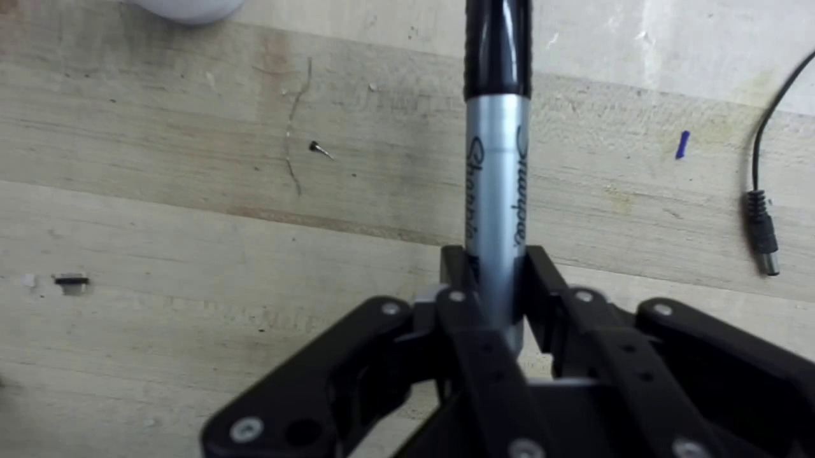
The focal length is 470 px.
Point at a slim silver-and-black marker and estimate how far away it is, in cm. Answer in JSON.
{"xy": [488, 110], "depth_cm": 15.0}
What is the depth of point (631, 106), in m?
0.230
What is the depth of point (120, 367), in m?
0.237
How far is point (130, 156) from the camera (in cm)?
22.8
